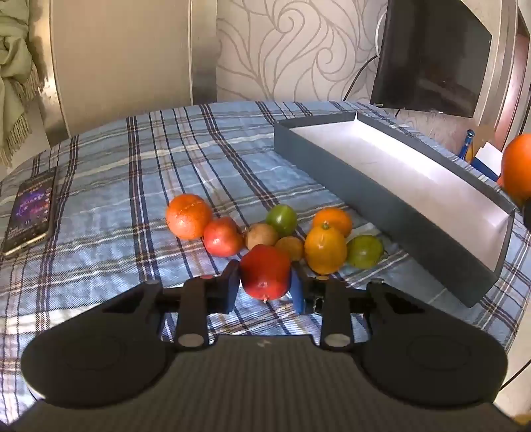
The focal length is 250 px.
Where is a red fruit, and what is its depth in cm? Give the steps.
Position in the image: (222, 236)
Opposite edges: (205, 246), (239, 230)
Apparent size = √((239 - 205)² + (246 - 230)²) = 38 px
Actual size ≈ 2.8 cm
Depth = focal length × actual size / apparent size = 250 × 2.8 / 38 = 18.4 cm
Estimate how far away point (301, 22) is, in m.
0.483
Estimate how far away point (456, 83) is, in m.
0.727
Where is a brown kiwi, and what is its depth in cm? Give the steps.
Position in the image: (261, 235)
Opposite edges: (244, 238), (277, 232)
Apparent size = √((277 - 244)² + (238 - 232)²) = 34 px
Actual size ≈ 2.5 cm
Depth = focal length × actual size / apparent size = 250 × 2.5 / 34 = 18.4 cm
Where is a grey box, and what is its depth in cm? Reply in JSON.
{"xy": [391, 172], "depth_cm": 30.0}
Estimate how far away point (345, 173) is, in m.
0.229
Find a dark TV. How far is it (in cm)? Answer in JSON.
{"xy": [428, 56], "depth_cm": 58.1}
